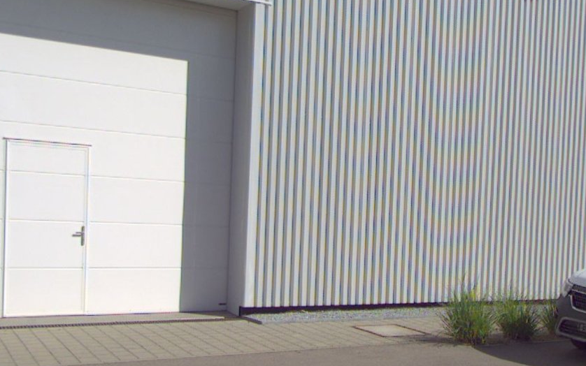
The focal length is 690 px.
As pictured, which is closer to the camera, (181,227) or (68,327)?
(68,327)

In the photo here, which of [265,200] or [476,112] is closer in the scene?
[265,200]

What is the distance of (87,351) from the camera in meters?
7.11

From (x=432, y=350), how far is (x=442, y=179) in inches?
175

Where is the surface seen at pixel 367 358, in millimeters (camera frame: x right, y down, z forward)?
(810, 1844, 7392)

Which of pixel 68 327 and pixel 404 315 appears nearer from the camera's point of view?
pixel 68 327

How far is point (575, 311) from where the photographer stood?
7948 mm

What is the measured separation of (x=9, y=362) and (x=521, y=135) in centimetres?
967

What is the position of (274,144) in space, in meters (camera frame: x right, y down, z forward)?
(-0.27, -0.55, 10.24)

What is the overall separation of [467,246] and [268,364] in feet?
20.1

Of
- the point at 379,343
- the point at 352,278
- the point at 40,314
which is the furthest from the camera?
the point at 352,278

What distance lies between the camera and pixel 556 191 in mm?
13248

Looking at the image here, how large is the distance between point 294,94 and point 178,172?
2044 millimetres

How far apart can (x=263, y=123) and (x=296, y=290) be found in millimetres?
2459

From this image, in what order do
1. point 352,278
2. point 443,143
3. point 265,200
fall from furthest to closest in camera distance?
point 443,143, point 352,278, point 265,200

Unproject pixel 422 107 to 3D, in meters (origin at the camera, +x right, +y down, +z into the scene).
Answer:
(2.16, -1.20, 11.63)

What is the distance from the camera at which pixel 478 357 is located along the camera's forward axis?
7.70 m

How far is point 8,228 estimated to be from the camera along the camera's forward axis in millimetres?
8948

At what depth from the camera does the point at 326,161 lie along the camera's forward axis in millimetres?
10628

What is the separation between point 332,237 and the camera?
10.7m

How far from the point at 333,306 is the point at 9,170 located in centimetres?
512

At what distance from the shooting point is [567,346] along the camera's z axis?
8.64 metres

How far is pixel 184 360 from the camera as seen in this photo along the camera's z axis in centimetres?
688
